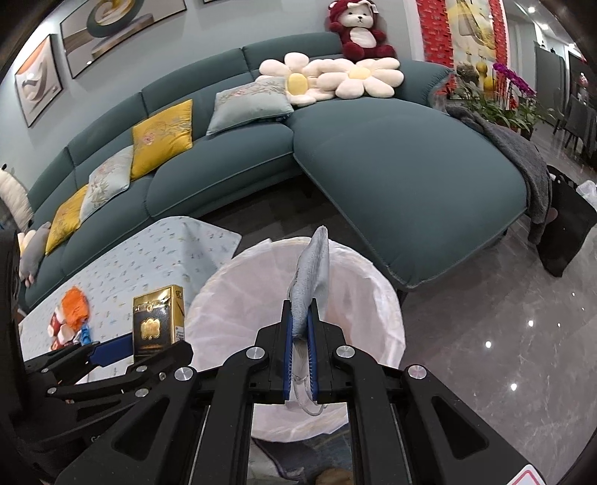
### how far the spot at x=479, y=303 from the spot at x=422, y=198
[1] 179.2 centimetres
[2] 50.1 centimetres
[3] 338.9 centimetres
[4] 94.8 centimetres
[2] 50.1 centimetres

### What's the distance to the spot at x=479, y=303 from the camera position?
[1] 113.3 centimetres
[2] 61.4 centimetres
[2] 61.4 centimetres

### How far back from the lens is the spot at x=422, y=198?
[1] 23.1 centimetres
[2] 43.8 centimetres
[2] 43.8 centimetres

### What's the distance from my viewpoint to the spot at x=321, y=203?
[1] 23.7 centimetres
[2] 113.0 centimetres
[3] 10.9 centimetres
[4] 51.8 centimetres
[2] 113.0 centimetres

